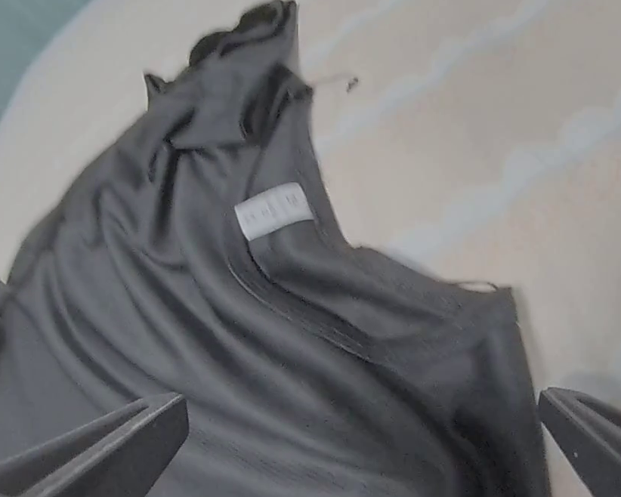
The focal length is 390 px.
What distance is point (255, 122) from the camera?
215 mm

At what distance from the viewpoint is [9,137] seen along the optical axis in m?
0.76

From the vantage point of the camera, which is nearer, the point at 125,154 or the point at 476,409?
the point at 476,409

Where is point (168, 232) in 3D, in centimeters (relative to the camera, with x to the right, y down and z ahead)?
(-8.6, -0.9, 23.1)

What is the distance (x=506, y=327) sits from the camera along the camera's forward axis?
0.11 meters

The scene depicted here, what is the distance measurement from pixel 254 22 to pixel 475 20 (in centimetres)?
16.3

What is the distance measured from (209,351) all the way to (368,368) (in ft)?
0.27

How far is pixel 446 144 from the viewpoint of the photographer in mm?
156

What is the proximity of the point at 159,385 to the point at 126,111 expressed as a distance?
287mm

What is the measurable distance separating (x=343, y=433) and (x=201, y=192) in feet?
0.51

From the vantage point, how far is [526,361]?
0.10m

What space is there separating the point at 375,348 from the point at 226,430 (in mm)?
76

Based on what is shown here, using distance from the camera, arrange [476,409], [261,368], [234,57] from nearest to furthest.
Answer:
[476,409] → [261,368] → [234,57]

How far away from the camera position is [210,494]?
0.15 meters

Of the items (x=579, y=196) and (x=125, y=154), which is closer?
(x=579, y=196)

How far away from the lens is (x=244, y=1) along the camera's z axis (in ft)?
1.06

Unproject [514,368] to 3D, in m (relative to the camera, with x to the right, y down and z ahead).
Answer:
(0.060, 0.037, 0.105)

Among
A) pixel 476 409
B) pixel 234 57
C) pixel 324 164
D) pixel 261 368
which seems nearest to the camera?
pixel 476 409

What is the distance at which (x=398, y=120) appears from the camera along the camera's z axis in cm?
17.5

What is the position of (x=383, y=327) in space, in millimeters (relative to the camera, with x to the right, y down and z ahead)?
(27, 30, 143)

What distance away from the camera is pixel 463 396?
0.382ft

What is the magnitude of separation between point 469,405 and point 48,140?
2.007 ft

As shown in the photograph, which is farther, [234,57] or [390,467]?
[234,57]
